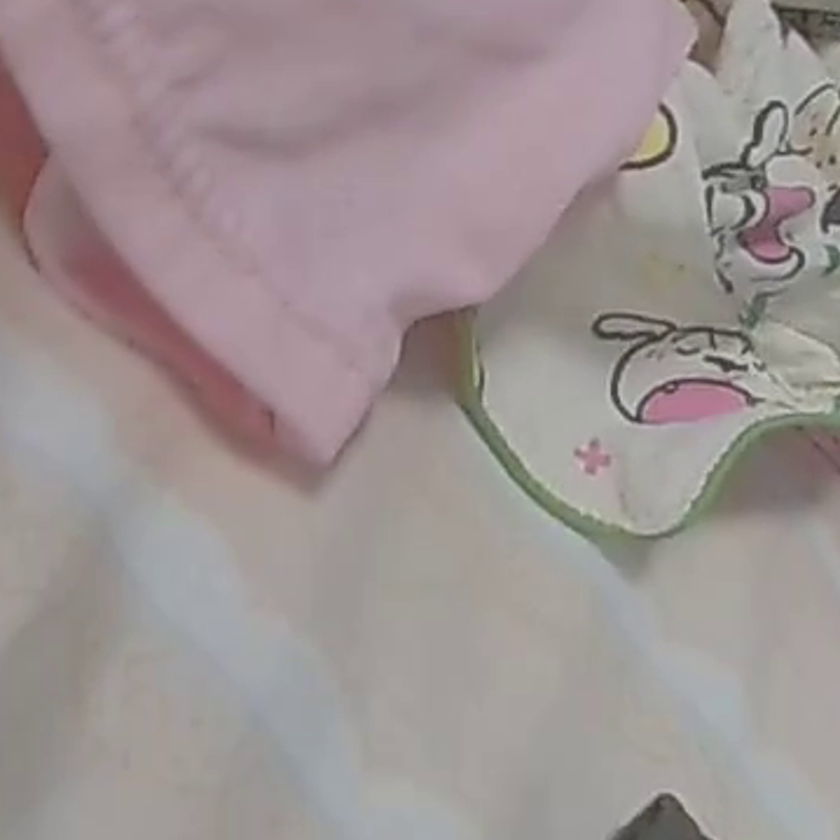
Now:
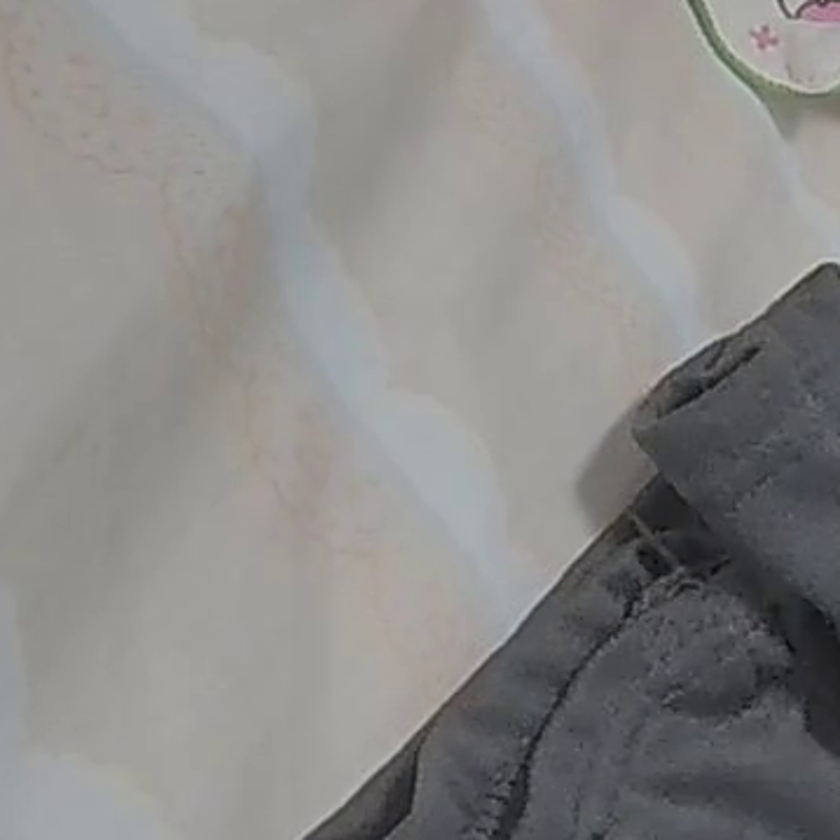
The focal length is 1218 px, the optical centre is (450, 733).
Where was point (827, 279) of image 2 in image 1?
[661, 818]
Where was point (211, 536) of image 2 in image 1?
out of view
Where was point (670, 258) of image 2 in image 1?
out of view
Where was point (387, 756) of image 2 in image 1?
out of view
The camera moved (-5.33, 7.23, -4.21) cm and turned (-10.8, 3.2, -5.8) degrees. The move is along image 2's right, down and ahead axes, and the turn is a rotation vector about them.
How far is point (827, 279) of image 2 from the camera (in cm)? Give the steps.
Same point in image 1: (661, 818)
Lens distortion: too large to triangulate
Depth by eye ≈ 22.8 cm
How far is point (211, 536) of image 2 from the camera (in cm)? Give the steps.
Same point in image 1: out of view, so can't triangulate
Depth by eye ≈ 14.4 cm
